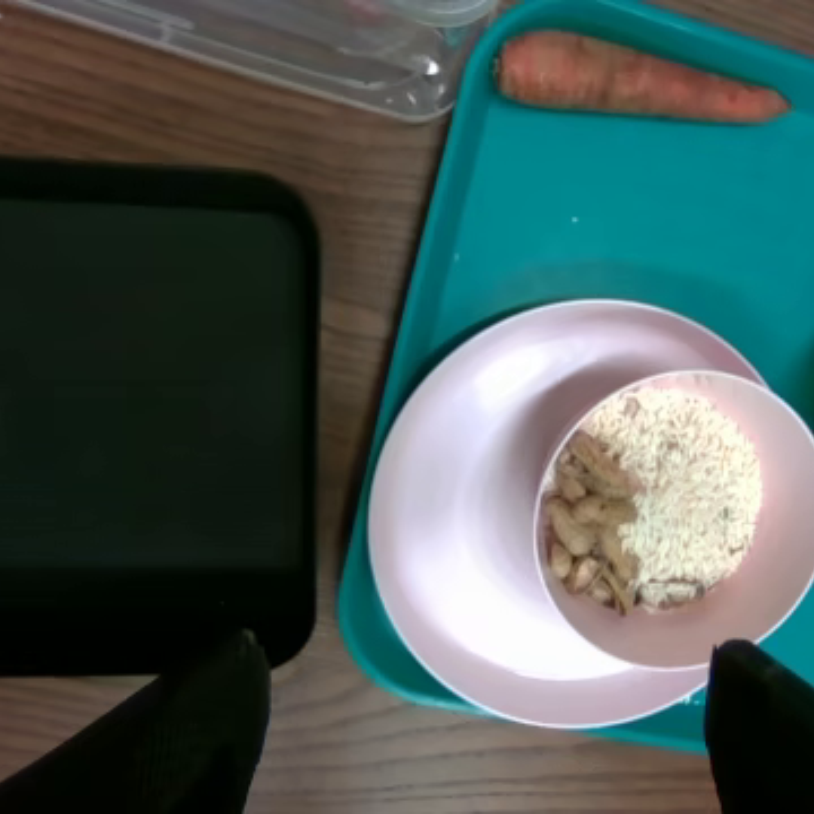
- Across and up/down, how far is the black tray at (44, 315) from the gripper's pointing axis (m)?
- 0.175m to the left; 0.021m down.
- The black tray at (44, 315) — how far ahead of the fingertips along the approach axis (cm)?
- Around 20.3cm.
